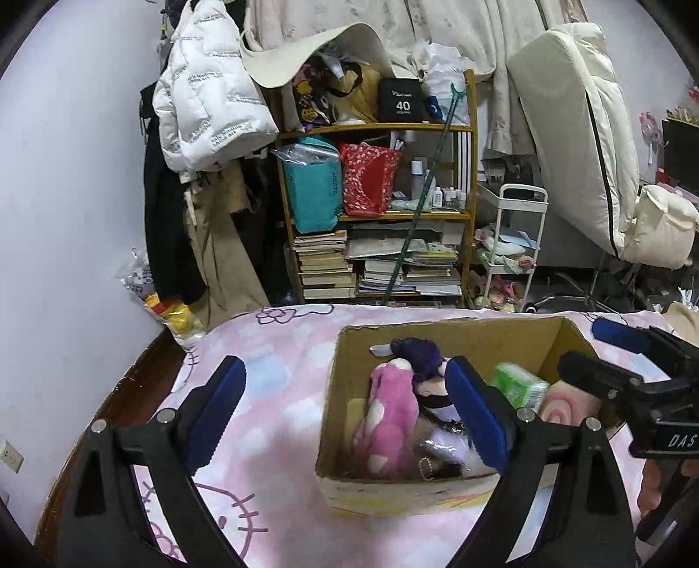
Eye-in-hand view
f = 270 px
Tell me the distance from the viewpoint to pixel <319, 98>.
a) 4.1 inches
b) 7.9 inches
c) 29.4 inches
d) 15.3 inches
c
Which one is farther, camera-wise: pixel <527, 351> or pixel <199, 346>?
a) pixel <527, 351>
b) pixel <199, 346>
b
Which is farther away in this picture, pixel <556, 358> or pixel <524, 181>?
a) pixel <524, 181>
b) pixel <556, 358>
a
